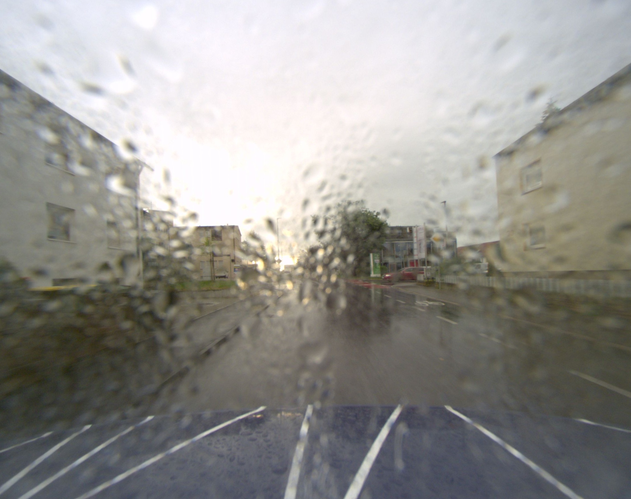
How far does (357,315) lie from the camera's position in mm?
8276

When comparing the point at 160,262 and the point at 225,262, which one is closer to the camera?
the point at 160,262

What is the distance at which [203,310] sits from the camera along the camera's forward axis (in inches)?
389

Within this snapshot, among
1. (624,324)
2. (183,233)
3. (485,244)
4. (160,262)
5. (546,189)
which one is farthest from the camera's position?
(485,244)

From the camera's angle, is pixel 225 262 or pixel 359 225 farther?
pixel 225 262

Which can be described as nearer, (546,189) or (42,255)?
(42,255)

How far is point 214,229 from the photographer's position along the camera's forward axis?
57522 millimetres

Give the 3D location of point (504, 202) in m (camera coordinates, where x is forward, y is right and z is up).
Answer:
(15.30, 10.46, 2.53)

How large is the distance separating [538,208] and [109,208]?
65.1 feet

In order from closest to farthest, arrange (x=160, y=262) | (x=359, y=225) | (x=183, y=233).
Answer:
(x=160, y=262), (x=359, y=225), (x=183, y=233)

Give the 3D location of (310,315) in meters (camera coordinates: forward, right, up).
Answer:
(8.70, -0.19, -2.20)

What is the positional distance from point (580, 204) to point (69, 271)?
65.3 ft

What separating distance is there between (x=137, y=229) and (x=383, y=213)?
29586 mm

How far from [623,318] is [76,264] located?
16.6 meters

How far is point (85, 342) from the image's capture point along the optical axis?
168 inches

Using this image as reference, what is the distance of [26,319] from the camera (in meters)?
3.13

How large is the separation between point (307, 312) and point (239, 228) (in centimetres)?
5890

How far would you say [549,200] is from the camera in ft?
40.3

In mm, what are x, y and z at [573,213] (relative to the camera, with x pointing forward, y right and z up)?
(11143, 10445, 1408)

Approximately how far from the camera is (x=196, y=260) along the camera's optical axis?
184 feet

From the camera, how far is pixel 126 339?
4797 millimetres

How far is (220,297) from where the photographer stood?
44.9ft

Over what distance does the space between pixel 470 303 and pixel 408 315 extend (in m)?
3.17
